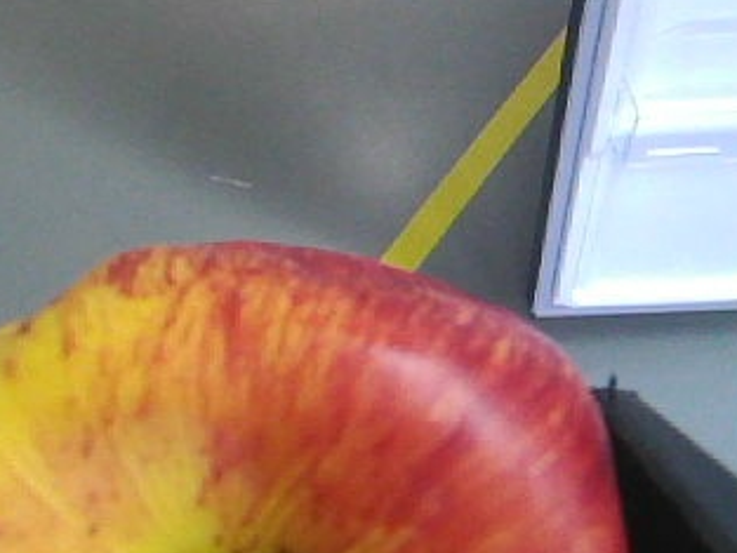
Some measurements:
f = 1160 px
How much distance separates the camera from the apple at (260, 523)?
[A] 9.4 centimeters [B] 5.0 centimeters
[A]
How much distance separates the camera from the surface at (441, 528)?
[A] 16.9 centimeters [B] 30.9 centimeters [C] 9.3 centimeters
[C]
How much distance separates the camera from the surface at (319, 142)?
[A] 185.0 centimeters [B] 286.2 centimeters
[A]
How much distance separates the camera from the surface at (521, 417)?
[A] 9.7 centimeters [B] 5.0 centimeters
[A]
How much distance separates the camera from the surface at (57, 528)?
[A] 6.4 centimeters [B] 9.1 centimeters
[B]
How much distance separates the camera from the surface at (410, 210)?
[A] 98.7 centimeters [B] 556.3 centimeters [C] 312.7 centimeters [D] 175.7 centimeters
[D]
